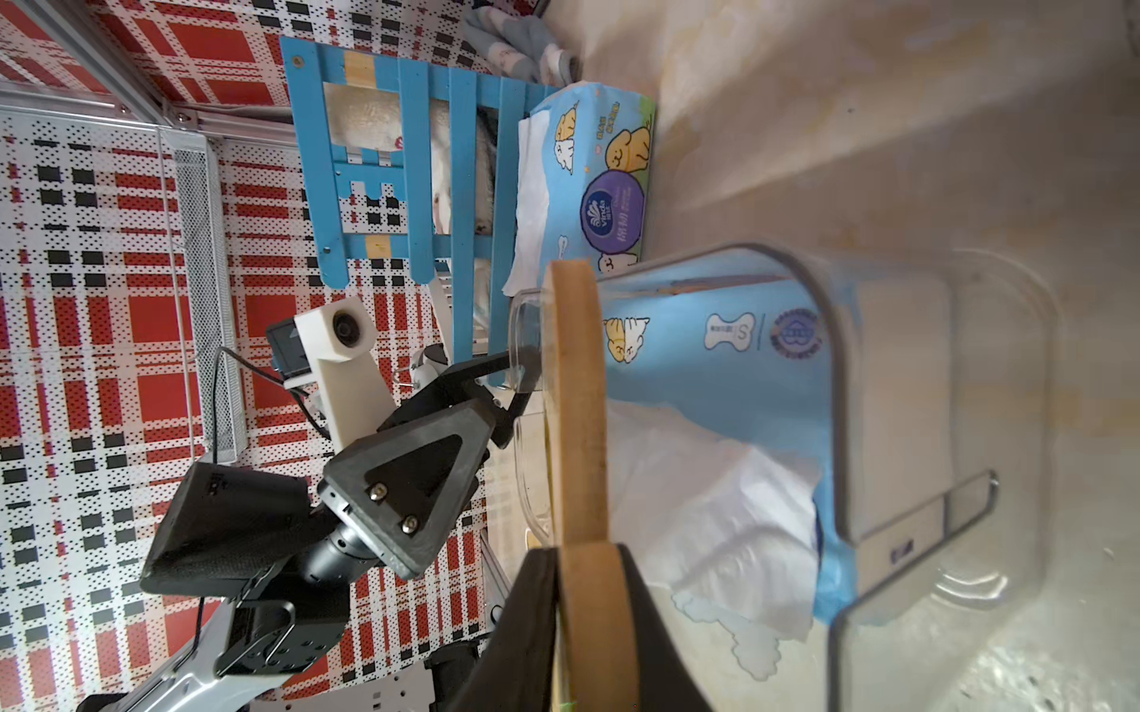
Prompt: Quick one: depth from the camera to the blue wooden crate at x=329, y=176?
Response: 31.1 centimetres

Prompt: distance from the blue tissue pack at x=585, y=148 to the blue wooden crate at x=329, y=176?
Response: 20.8 centimetres

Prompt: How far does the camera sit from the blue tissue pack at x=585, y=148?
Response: 24.9 centimetres

